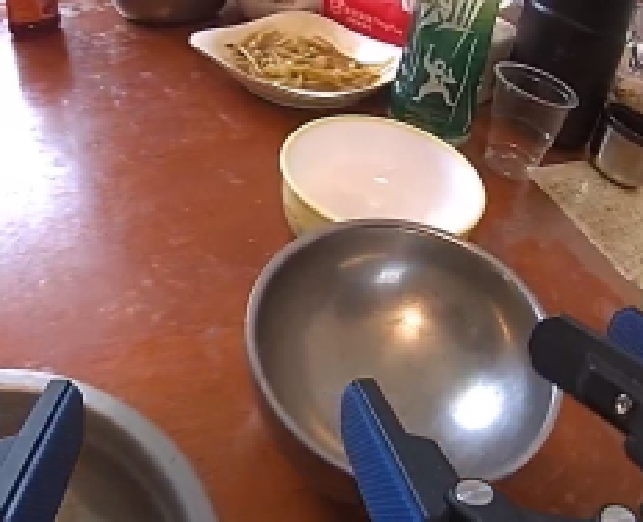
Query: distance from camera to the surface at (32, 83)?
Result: approximately 39.3 centimetres
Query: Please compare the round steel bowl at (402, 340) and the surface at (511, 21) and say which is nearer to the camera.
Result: the round steel bowl at (402, 340)
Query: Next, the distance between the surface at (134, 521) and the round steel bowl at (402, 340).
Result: approximately 12.5 centimetres
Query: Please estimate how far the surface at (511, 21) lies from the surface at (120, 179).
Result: approximately 39.6 centimetres
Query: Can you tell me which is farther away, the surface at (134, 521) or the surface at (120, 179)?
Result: the surface at (120, 179)
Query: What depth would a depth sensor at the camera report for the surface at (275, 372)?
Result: approximately 17.1 centimetres
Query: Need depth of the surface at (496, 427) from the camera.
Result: approximately 17.8 centimetres
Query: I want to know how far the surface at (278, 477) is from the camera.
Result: approximately 19.5 centimetres
